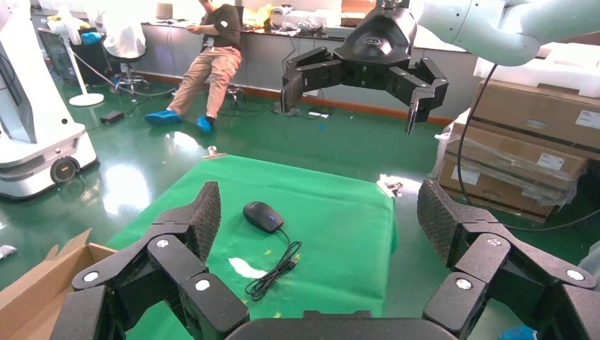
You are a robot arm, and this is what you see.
Between the mouse seen at column 262, row 217 and the spot at column 423, row 158, the one closer to the camera is the mouse seen at column 262, row 217.
Comparing the spot at column 392, row 105 with the spot at column 283, row 302, the object at greater depth is the spot at column 392, row 105.
Along the optical axis, the spot at column 330, row 105 is offset behind the spot at column 143, row 176 by 1.29 metres.
The vector from the spot at column 283, row 302 to the mouse seen at column 262, row 217 has a length of 0.21 metres.
The spot at column 340, row 277 appears at a camera distance of 0.61 metres.
